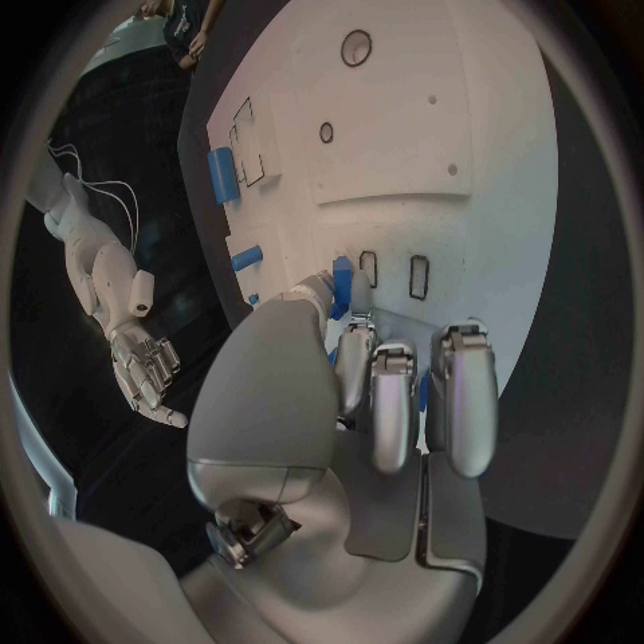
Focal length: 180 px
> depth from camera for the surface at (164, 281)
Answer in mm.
775 mm
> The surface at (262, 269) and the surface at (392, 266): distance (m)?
0.174 m
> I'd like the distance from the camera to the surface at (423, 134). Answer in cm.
7.0 cm
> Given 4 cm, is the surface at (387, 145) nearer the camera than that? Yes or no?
no
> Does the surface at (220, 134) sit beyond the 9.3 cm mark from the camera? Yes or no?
yes
